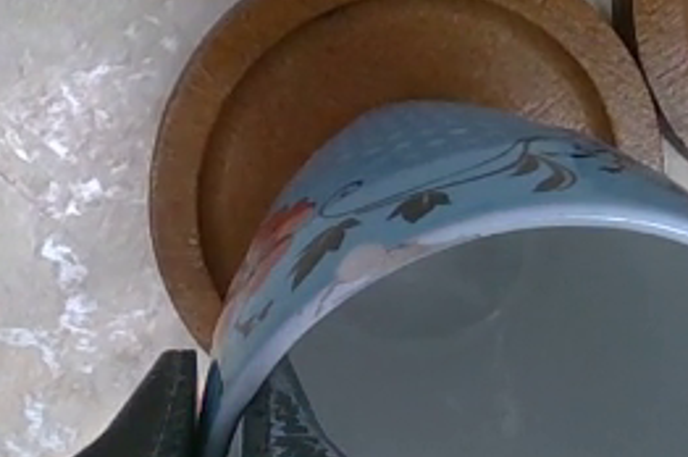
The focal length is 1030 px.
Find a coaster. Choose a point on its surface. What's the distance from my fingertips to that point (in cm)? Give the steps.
Where the fingertips would meet: pixel (226, 372), depth ≈ 14.8 cm
Coaster: pixel (366, 27), depth ≈ 20.8 cm
Ahead = object depth - fingertip depth = 20.8 - 14.8 = 6.0 cm
Right of the fingertips ≈ 2.5 cm
Down from the fingertips ≈ -6.0 cm
Total distance = √(ahead² + right² + down²) = √(6.0² + 2.5² + (-6.0)²) = 8.8 cm
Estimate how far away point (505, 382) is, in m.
0.195
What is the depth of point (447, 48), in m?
0.210
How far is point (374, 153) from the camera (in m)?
0.158
